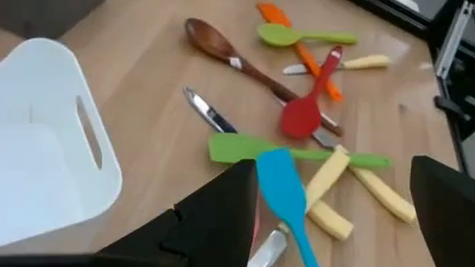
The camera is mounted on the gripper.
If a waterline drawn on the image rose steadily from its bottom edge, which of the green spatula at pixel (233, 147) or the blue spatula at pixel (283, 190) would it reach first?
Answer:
the blue spatula
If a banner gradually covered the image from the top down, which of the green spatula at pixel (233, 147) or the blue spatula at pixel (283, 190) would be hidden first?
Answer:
the green spatula
